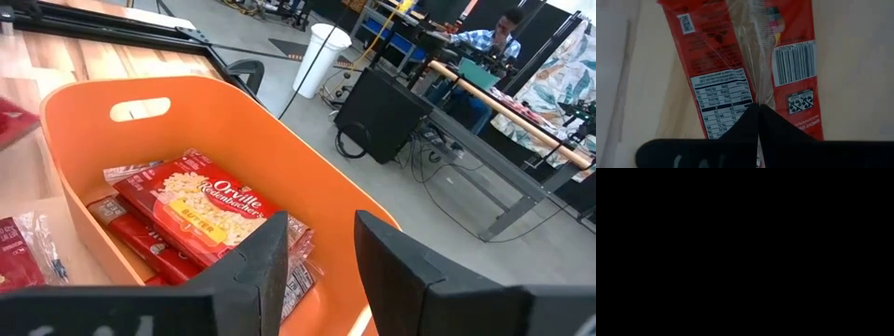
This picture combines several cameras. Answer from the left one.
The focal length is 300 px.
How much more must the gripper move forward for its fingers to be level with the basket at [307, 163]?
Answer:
About 18.9cm.
